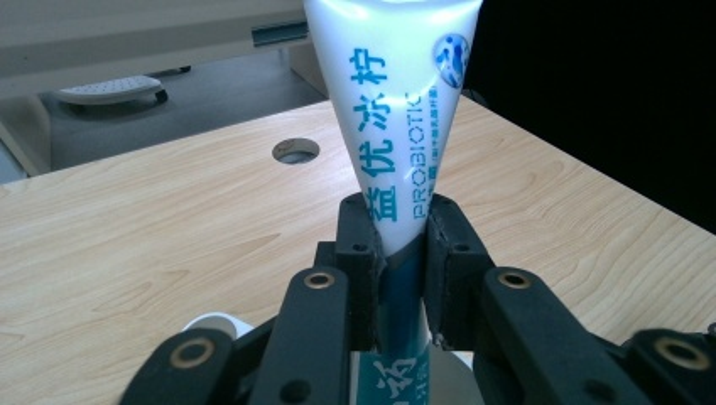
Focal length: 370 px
### Is it point x=512, y=243 or the white toothpaste tube at x=392, y=108 that's closer to the camera? Use a full sentence.
From the camera's viewpoint, the closer of point x=512, y=243 and the white toothpaste tube at x=392, y=108 is the white toothpaste tube at x=392, y=108.

### depth from camera for point x=419, y=294
(Unit: m) Use a full sentence.
From the lens, point x=419, y=294 is about 0.095 m away.

### Measure point x=419, y=294 to the white toothpaste tube at x=392, y=108, straight line. (Unit: m) Use a full sentence.
Measured point to point, point x=419, y=294 and the white toothpaste tube at x=392, y=108 are 0.048 m apart.

### For point x=267, y=196 and point x=549, y=253, which is farther from the camera? Use a full sentence.
As for point x=267, y=196 and point x=549, y=253, the farther away is point x=267, y=196.

